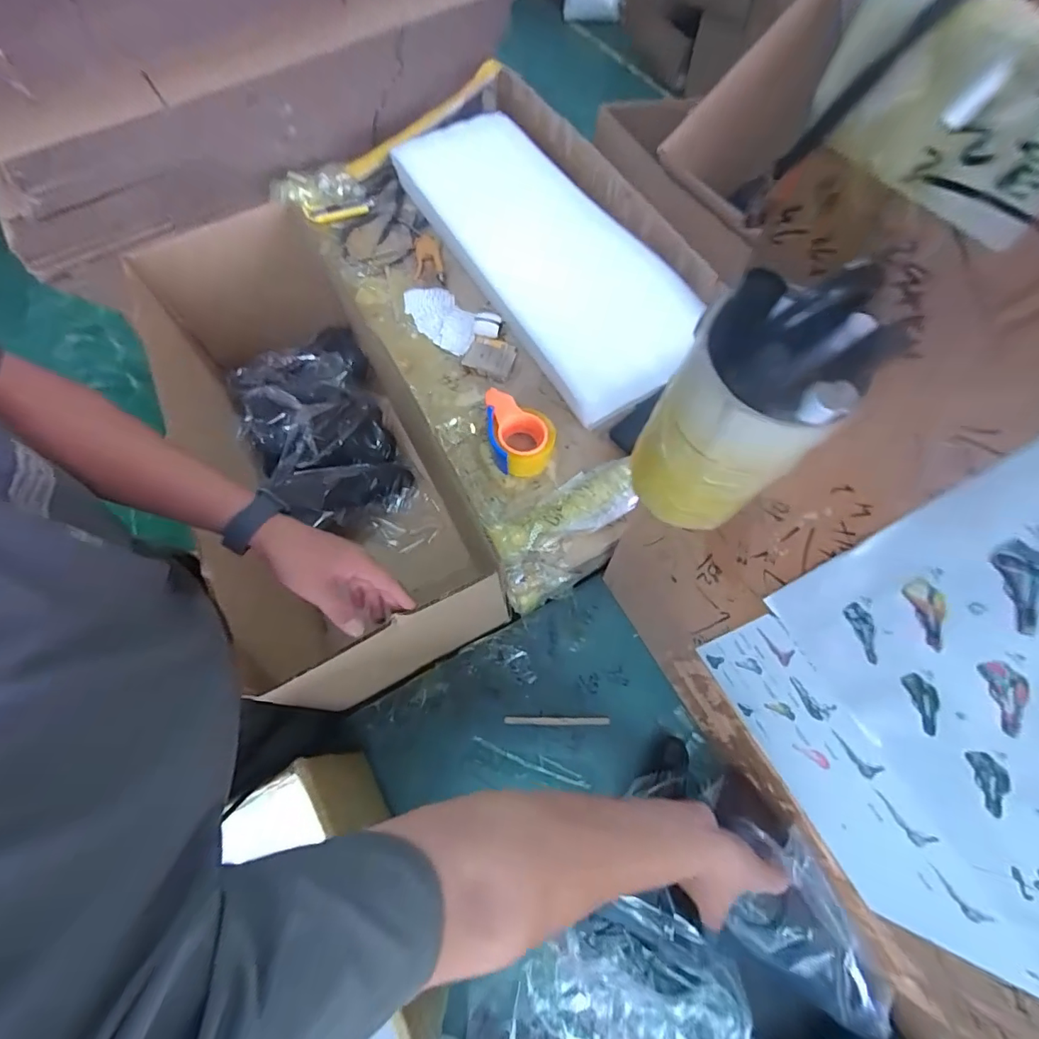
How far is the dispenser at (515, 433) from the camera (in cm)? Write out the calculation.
Endpoints: (511, 395), (511, 477)
Actual size ≈ 13.4 cm
Apparent size = 477 − 395 = 82 px
Focal length ≈ 480 px
Depth = focal length × actual size ÷ apparent size = 480 × 13.4 ÷ 82 = 78.4 cm
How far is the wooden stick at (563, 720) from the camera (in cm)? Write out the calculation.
Endpoints: (503, 720), (610, 722)
Actual size ≈ 15.9 cm
Apparent size = √((610 − 503)² + (722 − 720)²) = 107 px
Depth = focal length × actual size ÷ apparent size = 480 × 15.9 ÷ 107 = 71.3 cm
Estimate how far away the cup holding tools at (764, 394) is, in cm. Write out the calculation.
Endpoints: (877, 265), (641, 504)
Actual size ≈ 18.6 cm
Apparent size = √((877 − 641)² + (504 − 265)²) = 336 px
Depth = focal length × actual size ÷ apparent size = 480 × 18.6 ÷ 336 = 26.6 cm
